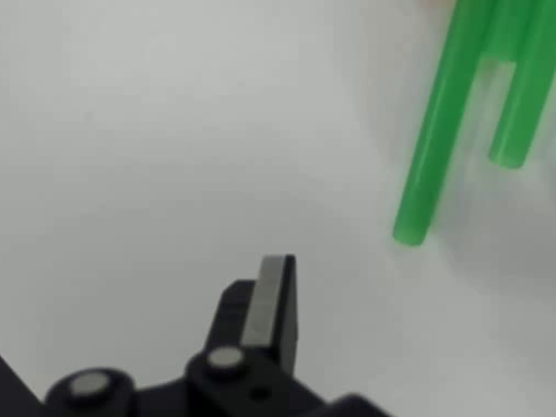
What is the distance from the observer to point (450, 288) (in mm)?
176

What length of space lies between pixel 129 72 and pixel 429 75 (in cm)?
8.2

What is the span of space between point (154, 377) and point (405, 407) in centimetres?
8.0

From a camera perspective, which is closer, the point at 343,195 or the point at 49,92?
the point at 343,195

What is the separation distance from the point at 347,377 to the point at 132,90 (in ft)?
0.312

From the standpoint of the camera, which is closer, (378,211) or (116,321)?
(378,211)

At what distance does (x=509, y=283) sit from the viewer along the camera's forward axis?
0.554ft

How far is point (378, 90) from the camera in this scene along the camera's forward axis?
6.65 inches

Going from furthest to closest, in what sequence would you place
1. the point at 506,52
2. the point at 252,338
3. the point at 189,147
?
the point at 189,147 → the point at 506,52 → the point at 252,338

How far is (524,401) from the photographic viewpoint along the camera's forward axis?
0.579ft

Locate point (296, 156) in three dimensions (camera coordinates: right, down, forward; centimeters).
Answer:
(0.5, -1.3, 18.5)

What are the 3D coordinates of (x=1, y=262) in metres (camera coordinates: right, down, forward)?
(-0.087, 0.017, 0.247)

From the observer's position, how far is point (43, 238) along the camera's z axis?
235mm

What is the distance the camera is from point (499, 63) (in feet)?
0.507

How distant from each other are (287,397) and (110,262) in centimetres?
13.0

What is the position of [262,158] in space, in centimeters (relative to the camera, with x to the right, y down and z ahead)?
(-0.3, -1.3, 18.9)

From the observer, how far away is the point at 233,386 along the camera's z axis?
10.9cm

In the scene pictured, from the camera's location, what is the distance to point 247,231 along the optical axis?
0.199 metres

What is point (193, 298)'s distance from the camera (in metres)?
0.215

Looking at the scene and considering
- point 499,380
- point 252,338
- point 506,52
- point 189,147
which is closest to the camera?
point 252,338

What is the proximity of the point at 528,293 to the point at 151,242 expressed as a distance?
105mm

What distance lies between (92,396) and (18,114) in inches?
5.36

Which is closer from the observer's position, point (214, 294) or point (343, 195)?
point (343, 195)
